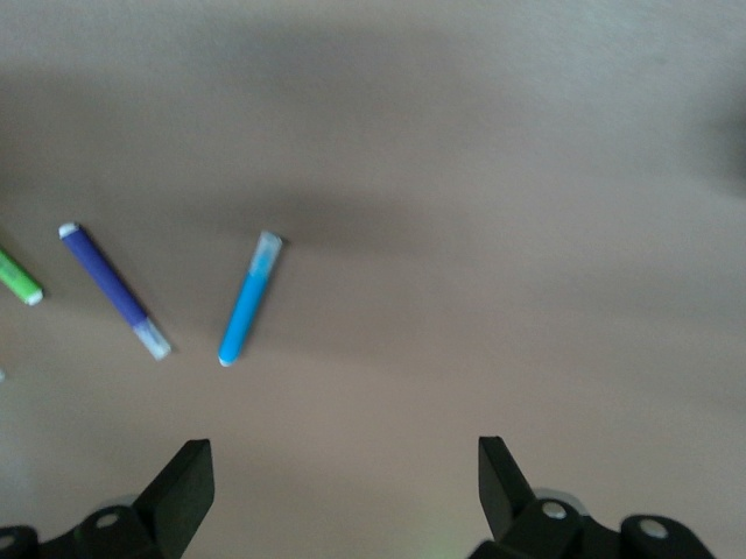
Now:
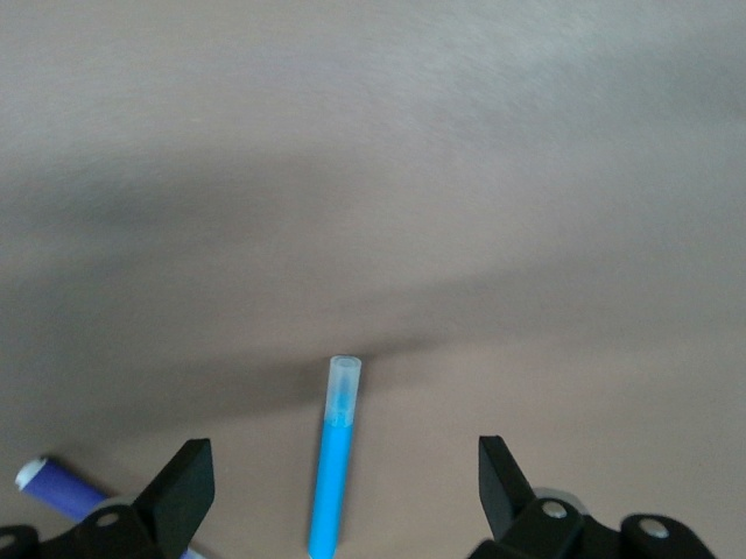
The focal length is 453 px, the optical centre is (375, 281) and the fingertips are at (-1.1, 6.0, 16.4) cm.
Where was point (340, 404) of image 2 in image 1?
[260, 263]
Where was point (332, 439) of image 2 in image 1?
[249, 285]
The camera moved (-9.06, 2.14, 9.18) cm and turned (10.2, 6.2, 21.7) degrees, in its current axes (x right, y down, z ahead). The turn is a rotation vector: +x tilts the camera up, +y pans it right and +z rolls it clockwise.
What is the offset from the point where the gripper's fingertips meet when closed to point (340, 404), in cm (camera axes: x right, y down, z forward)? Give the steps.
Same point in image 1: (260, 263)
Lens distortion: small
Corrected for the turn = (260, 263) rotated by (-10.2, -6.2, -21.7) degrees = (222, 399)
Parallax in x = 222 - 340 = -118 px
Pixels from centre = 222 - 375 = -153 px
Depth = (focal length × move right - pixels from centre × move ahead) / parallax = (453 × (-9.06) - (-153) × 9.18) / (-118) = (-4104.18 - (-1404.54)) / (-118) = -2699.64 / (-118) = 22.9 cm
Right of the camera = (x - centre x) × depth / focal length = (340 - 375) × 22.9 / 453 = -1.8 cm
Down from the camera = (y - centre y) × depth / focal length = (404 - 281) × 22.9 / 453 = 6.2 cm
From the fingertips = (right, down, depth) - fingertips = (-1.8, 6.2, 22.9) - (-1.1, 6.0, 16.4) = (-0.7, 0.2, 6.5) cm
Would the fingertips close on that exact spot? no
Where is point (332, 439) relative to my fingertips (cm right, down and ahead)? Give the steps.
Same point in image 1: (249, 285)
Lens distortion: small
Corrected for the turn = (249, 285) rotated by (-10.2, -6.2, -21.7) degrees = (218, 426)
Parallax in x = 218 - 332 = -114 px
Pixels from centre = 218 - 375 = -157 px
Depth = (focal length × move right - pixels from centre × move ahead) / parallax = (453 × (-9.06) - (-157) × 9.18) / (-114) = (-4104.18 - (-1441.26)) / (-114) = -2662.92 / (-114) = 23.4 cm
Right of the camera = (x - centre x) × depth / focal length = (332 - 375) × 23.4 / 453 = -2.2 cm
Down from the camera = (y - centre y) × depth / focal length = (439 - 281) × 23.4 / 453 = 8.2 cm
From the fingertips = (right, down, depth) - fingertips = (-2.2, 8.2, 23.4) - (-1.1, 6.0, 16.4) = (-1.1, 2.2, 7.0) cm
Would the fingertips close on that exact spot? no
